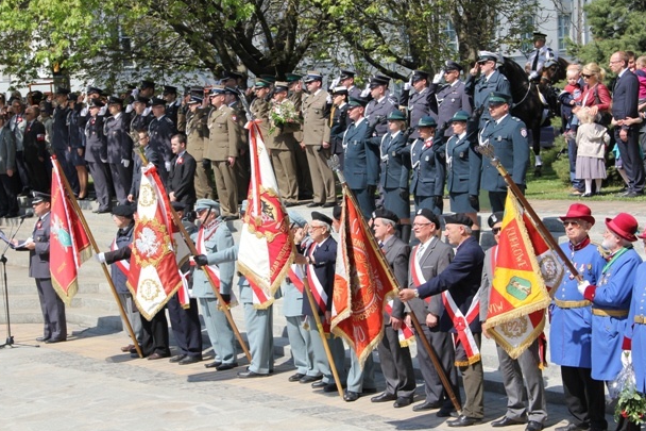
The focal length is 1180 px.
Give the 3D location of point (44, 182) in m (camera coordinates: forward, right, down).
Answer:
(22.31, -5.26, -0.62)

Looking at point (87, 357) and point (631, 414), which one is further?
point (87, 357)

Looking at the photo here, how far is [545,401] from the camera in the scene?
10.3m

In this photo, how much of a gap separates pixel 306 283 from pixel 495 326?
2.52 metres

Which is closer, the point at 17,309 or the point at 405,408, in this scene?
the point at 405,408

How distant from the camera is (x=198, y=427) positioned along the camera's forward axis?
10.6 meters

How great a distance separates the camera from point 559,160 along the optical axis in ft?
60.8

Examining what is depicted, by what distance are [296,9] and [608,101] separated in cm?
719

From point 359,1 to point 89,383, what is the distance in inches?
386

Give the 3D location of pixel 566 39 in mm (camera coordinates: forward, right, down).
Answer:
(20862, 4308, -3098)

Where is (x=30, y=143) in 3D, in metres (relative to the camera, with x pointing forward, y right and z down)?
(21.90, -5.42, -1.34)

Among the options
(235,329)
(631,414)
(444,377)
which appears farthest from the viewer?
(235,329)

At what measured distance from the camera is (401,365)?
36.7ft

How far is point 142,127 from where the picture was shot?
63.1 ft

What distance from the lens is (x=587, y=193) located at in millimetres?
16105

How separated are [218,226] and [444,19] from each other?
1018 centimetres

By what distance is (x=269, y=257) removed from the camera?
11730mm

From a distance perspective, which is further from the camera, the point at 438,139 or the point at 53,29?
the point at 53,29

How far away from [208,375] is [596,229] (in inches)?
186

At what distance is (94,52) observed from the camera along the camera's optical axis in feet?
65.8

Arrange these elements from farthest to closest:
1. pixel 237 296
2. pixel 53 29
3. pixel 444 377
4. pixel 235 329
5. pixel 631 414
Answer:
pixel 53 29 → pixel 237 296 → pixel 235 329 → pixel 444 377 → pixel 631 414

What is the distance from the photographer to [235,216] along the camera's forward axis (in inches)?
720

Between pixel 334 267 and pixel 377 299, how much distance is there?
1436 millimetres
